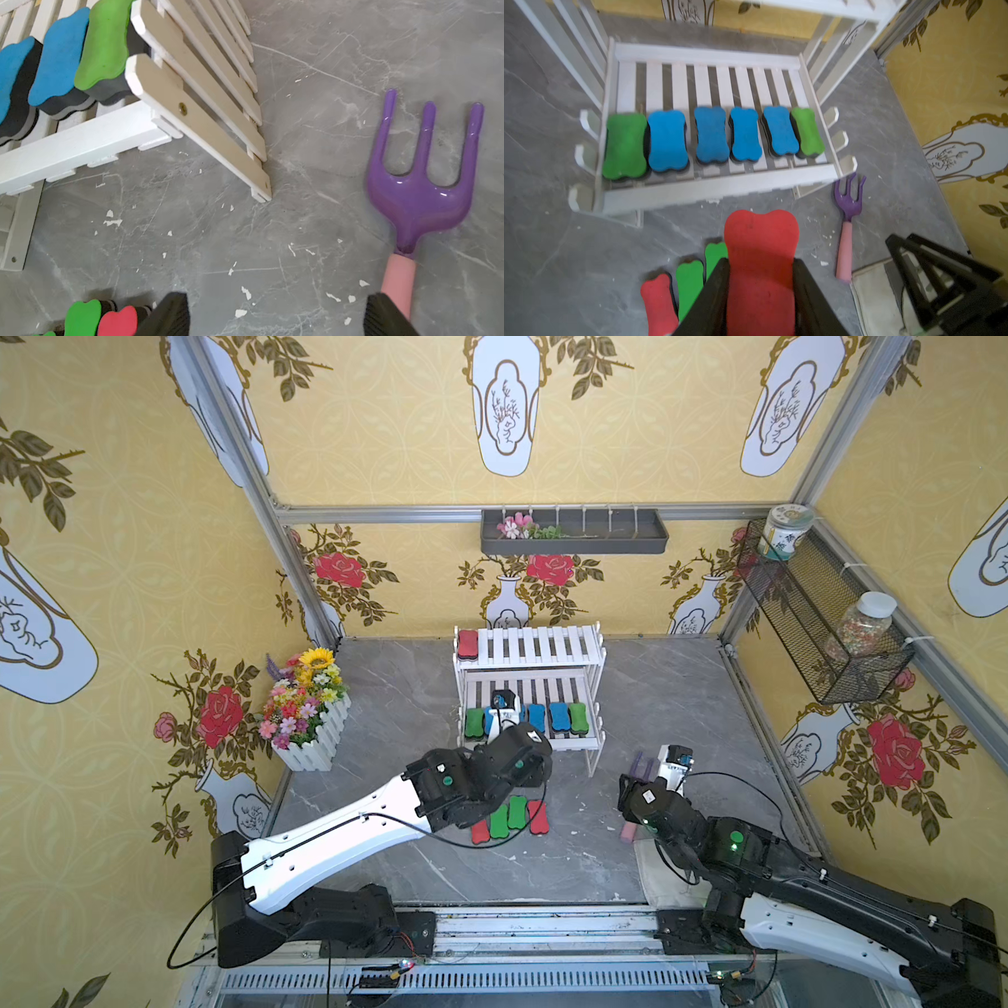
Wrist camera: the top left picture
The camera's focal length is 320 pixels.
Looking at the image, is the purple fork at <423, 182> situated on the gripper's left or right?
right
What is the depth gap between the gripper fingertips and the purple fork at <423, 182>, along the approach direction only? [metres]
0.131 m
